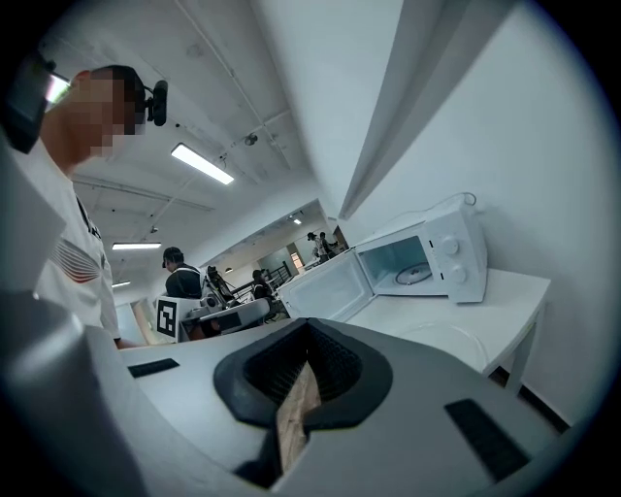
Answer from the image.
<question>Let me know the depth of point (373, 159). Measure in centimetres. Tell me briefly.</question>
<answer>The camera sees point (373, 159) at a depth of 94.4 cm.</answer>
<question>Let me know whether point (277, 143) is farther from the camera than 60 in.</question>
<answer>yep</answer>
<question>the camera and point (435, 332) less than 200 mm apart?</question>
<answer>nope</answer>
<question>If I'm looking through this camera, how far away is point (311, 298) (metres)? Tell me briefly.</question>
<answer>From the lens, point (311, 298) is about 0.539 m away.</answer>
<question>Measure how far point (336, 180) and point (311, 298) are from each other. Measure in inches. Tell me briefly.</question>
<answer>Measured in 3D, the distance from point (336, 180) to point (311, 298) is 62.5 in.</answer>
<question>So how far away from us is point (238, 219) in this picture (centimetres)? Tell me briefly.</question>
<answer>Measured from the camera, point (238, 219) is 358.7 cm away.</answer>
